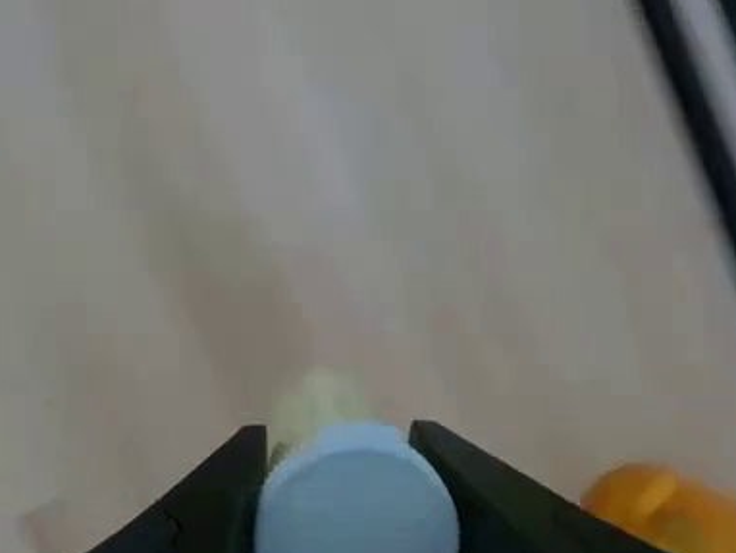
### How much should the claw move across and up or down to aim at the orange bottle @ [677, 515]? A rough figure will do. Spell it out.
Right ten centimetres; down five centimetres

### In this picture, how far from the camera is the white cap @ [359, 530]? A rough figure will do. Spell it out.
Eight centimetres

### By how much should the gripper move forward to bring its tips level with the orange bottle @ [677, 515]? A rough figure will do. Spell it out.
Five centimetres

